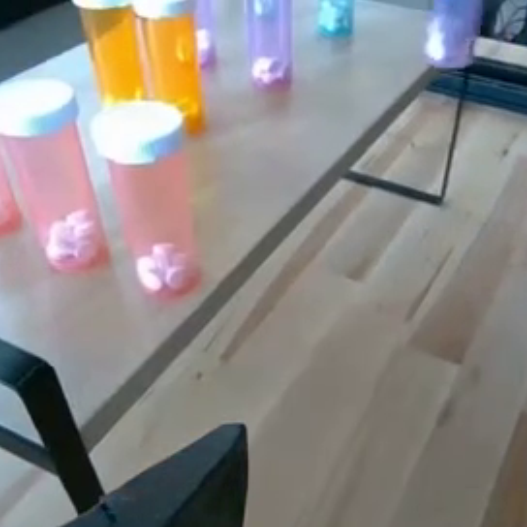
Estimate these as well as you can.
### Suppose a robot drags the orange bottle at (183, 78) a little to the right. Relative to the image, is that away from the centre or toward the centre?
toward the centre

### Imagine arms parked at each side of the frame. Which arm, left or right, would need to stretch more to reach the orange bottle at (183, 78)?
right

### Lowering the maximum range of a depth filter until one of the orange bottle at (183, 78) or the pale red bottle at (136, 128) is dropped, which goes first?
the orange bottle

